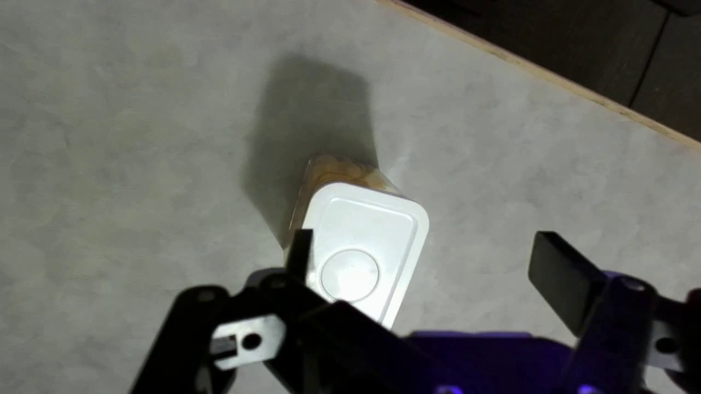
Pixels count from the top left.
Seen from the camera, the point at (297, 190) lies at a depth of 49 cm.
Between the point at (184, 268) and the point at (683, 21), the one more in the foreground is the point at (184, 268).
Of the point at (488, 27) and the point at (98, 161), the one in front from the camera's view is the point at (98, 161).
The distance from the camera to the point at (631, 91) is 139 cm.
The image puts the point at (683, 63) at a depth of 138 cm.
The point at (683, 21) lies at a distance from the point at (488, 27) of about 68 cm.
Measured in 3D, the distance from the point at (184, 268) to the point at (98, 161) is 16 cm.
